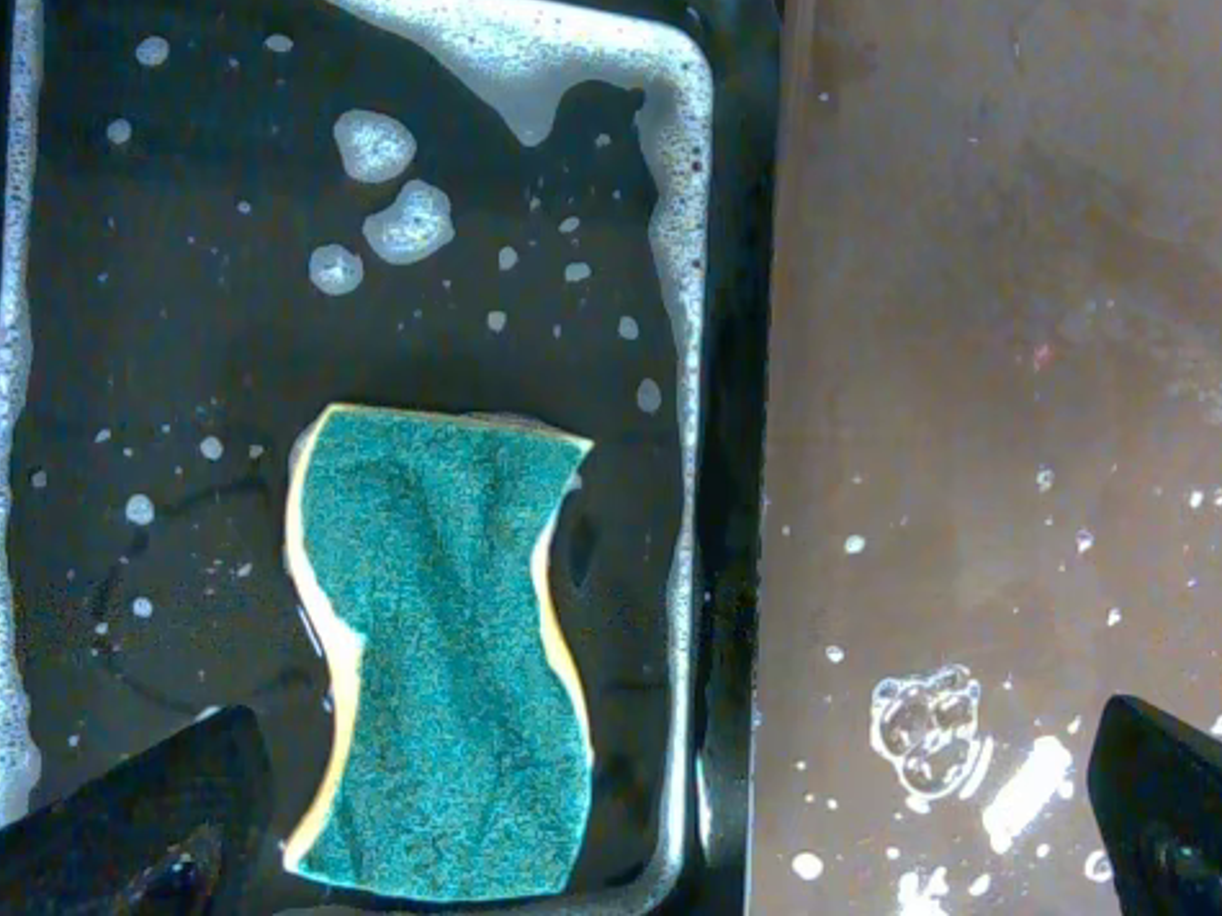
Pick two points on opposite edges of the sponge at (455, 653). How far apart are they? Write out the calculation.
Real size: about 6.3 cm
Edge pixels: (324, 653), (568, 654)
Size in pixels = sqrt((568 - 324)^2 + (654 - 653)^2) = 244 px
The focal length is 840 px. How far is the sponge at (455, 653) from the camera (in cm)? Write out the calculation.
Distance from the camera = focal length * real size / size in pixels = 840 * 6.3 / 244 = 21.7 cm
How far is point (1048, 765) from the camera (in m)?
0.289
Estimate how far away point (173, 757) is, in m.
0.078
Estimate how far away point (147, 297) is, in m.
0.209
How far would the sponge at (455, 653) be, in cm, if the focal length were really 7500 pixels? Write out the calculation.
Distance from the camera = focal length * real size / size in pixels = 7500 * 6.3 / 244 = 193.6 cm
